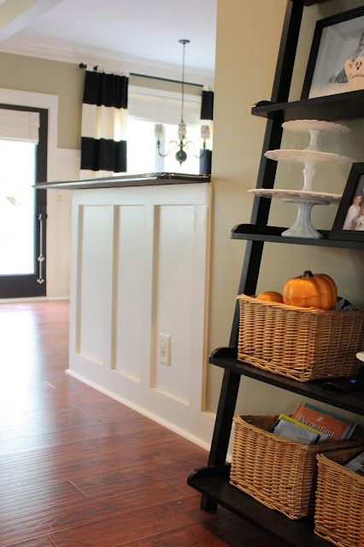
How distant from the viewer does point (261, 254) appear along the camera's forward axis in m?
1.92

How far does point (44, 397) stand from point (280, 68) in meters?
1.87

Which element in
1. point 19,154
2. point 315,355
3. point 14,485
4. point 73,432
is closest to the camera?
point 315,355

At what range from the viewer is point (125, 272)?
9.82ft

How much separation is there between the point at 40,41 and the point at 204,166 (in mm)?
2245

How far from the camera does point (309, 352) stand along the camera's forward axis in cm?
163

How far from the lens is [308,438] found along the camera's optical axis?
1732 mm

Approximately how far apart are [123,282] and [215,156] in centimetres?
86

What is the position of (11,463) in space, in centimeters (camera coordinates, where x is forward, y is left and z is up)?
(222, 58, -65)

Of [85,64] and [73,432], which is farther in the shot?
[85,64]

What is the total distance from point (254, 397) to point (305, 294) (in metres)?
0.67

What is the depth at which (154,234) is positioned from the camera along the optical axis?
274 centimetres

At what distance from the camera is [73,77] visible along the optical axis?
259 inches

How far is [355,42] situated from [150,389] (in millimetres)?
1624

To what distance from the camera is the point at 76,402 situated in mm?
2936

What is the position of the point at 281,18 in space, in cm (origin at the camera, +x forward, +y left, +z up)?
(211, -32, 83)

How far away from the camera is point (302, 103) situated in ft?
5.57

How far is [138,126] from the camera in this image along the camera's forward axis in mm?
7215

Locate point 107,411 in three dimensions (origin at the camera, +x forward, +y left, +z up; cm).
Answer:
(282, 33, -60)

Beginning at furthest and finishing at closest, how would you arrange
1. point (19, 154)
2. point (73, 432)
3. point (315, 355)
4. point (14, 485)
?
point (19, 154) → point (73, 432) → point (14, 485) → point (315, 355)

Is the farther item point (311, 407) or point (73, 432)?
point (73, 432)

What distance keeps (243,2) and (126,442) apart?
65.0 inches
